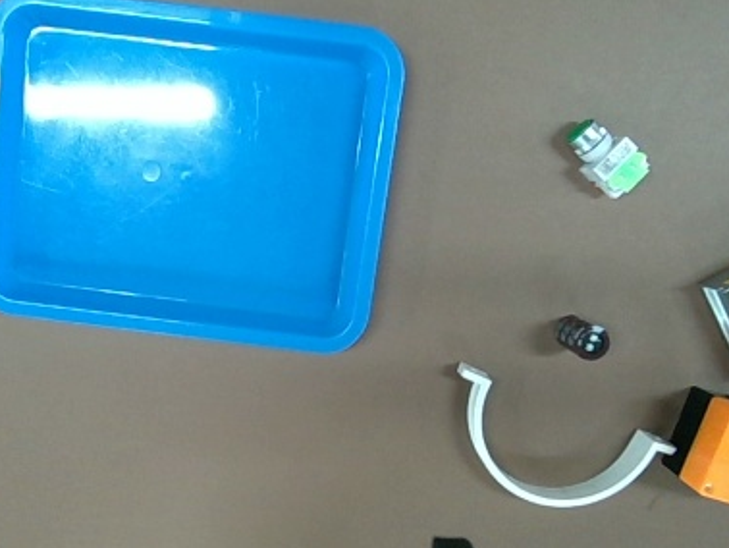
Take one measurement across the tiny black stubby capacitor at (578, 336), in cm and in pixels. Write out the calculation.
True span ≈ 4.6 cm
Edge pixels: (555, 327), (608, 349)
Apparent span = √((608 - 555)² + (349 - 327)²) = 57 px
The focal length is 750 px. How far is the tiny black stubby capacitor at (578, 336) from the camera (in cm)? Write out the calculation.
Depth = focal length · true span / apparent span = 750 · 4.6 / 57 = 60.5 cm
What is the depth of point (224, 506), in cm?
68.1
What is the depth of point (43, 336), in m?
0.658
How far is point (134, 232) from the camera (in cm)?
64.0
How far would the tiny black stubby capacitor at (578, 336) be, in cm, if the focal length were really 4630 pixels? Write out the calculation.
Depth = focal length · true span / apparent span = 4630 · 4.6 / 57 = 373.6 cm
